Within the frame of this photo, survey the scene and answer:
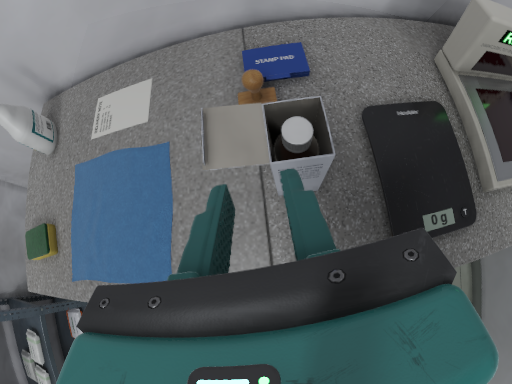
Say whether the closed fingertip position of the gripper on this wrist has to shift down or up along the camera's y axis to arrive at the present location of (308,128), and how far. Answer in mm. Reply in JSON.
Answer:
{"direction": "up", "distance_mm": 58}

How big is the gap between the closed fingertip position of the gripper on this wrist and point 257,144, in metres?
0.075

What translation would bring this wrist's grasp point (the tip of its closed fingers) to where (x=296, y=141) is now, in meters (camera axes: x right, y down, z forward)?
(0.036, -0.045, 0.067)

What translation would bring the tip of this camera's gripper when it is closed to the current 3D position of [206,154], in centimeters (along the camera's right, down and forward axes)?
(-4.4, -3.2, 5.9)

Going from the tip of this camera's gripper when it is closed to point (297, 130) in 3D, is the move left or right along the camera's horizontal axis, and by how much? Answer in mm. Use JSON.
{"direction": "right", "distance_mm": 38}

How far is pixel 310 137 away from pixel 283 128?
0.086 feet

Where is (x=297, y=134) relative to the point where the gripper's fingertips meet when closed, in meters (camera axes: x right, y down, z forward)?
(0.037, -0.052, 0.068)

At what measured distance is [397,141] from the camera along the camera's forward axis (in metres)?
0.330

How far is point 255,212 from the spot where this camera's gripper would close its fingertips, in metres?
0.207

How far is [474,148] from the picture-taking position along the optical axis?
310 millimetres

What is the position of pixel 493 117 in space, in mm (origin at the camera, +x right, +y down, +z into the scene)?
(428, -134, 286)

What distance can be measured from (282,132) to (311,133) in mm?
27

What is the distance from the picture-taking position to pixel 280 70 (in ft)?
1.253

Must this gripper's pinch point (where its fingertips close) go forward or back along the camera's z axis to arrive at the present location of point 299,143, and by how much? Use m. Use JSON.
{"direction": "forward", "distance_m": 0.066}

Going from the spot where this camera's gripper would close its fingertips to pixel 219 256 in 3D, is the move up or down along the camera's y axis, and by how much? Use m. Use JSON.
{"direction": "down", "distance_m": 0.028}

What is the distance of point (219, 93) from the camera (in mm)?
408

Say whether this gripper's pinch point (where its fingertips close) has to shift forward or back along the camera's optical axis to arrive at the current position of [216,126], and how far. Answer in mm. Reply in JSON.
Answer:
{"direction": "forward", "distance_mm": 65}

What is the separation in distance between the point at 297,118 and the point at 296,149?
30 millimetres

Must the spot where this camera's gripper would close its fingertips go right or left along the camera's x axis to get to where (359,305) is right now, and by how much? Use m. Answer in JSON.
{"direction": "right", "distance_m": 0.022}

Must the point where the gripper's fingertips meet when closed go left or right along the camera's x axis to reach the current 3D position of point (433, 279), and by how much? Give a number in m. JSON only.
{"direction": "right", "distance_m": 0.041}
